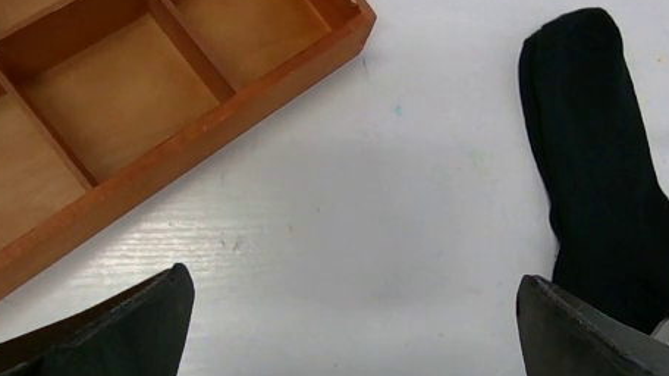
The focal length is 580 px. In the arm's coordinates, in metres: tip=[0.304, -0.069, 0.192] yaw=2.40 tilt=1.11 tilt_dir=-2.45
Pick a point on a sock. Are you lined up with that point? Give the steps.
Sock: pixel (624, 237)
Where the gripper would land if it went straight down: (283, 314)
Gap right in the image ≈ 0.222 m
Gap up in the image ≈ 0.055 m
Image right, in the arm's axes = (cos(yaw), sin(yaw)) = (cos(2.40), sin(2.40)) = (-0.737, 0.675)
Image up, in the arm's axes = (-sin(yaw), cos(yaw)) = (-0.675, -0.737)
Move = gap right * image right + gap up * image up = 0.222 * (-0.737, 0.675) + 0.055 * (-0.675, -0.737) = (-0.201, 0.109) m
Goal = tip + move = (0.304, -0.069) + (-0.201, 0.109) = (0.103, 0.040) m
Distance to move = sqrt((-0.201)^2 + 0.109^2) = 0.229 m
Lined up (within 0.02 m)? 0.229 >= 0.02, so no
